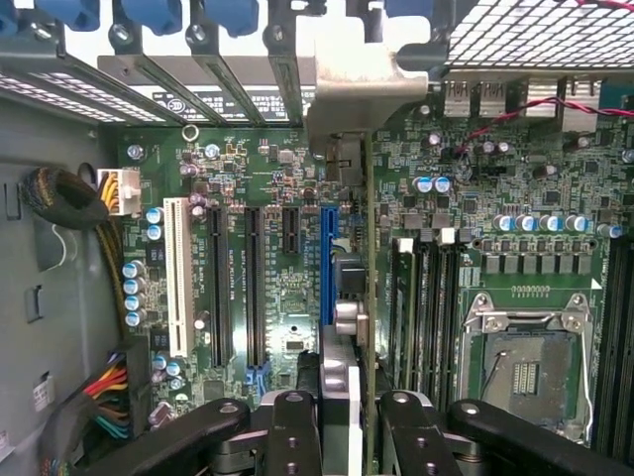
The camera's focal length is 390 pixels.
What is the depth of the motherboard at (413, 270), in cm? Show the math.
True size ≈ 27.2 cm
Edges: (126, 256), (606, 281)
Size in the image = sqrt((606 - 126)^2 + (281 - 256)^2) = 481 px
Depth = focal length * true size / size in the image = 390 * 27.2 / 481 = 22.1 cm
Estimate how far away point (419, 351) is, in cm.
22.3
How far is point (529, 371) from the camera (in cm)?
22.5
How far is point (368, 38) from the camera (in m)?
0.098
